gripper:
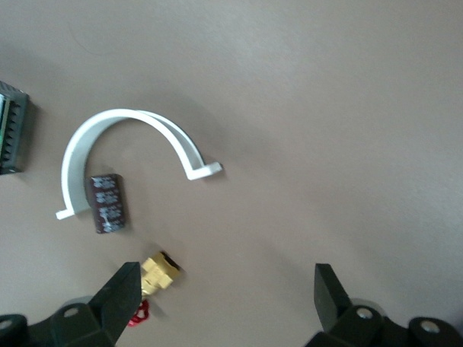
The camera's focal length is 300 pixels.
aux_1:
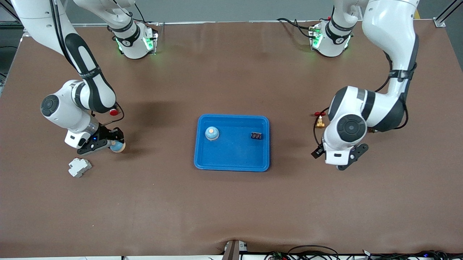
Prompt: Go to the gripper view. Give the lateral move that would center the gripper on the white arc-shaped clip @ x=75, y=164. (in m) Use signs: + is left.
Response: 0.180

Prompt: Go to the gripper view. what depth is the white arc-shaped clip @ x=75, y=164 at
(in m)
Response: 0.326

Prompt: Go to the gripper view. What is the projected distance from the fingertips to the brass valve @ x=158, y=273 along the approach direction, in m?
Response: 0.137

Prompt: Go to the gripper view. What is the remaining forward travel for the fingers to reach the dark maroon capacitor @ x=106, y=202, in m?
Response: 0.148

